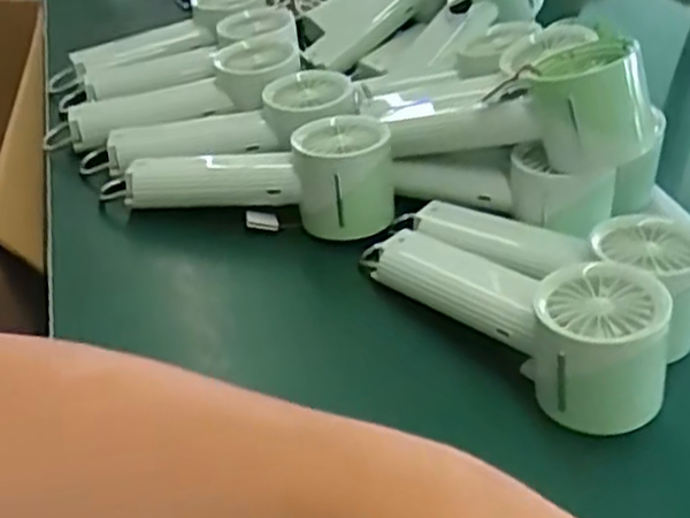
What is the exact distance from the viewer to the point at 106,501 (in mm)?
268

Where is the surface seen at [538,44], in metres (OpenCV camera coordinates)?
(0.129, -0.143, 0.533)

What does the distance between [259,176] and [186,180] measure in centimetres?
5.1

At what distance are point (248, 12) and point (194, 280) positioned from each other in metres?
0.267

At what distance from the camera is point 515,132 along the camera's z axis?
0.499 meters

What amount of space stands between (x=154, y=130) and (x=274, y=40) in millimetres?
120

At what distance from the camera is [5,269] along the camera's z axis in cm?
55.1

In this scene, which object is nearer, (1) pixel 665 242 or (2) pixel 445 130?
(1) pixel 665 242

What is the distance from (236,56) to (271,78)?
4.1cm

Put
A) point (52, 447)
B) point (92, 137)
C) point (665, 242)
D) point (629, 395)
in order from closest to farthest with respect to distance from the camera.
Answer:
point (52, 447)
point (629, 395)
point (665, 242)
point (92, 137)

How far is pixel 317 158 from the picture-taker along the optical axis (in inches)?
19.40

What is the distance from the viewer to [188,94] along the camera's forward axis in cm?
60.2

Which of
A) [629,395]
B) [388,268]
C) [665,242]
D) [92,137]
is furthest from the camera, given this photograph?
[92,137]

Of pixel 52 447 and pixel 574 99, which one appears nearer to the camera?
pixel 52 447

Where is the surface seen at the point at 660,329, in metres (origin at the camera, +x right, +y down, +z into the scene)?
(0.141, 0.032, 0.357)

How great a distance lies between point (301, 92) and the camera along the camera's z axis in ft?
1.827

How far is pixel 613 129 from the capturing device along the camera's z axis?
0.452m

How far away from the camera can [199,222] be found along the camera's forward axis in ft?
1.752

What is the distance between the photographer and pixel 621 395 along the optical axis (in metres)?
0.372

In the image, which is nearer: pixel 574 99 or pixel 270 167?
pixel 574 99

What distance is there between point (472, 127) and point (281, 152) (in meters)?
0.126

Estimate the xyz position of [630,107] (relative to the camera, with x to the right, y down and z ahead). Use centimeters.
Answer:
(15.9, -8.4, 44.3)

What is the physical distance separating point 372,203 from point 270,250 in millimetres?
72
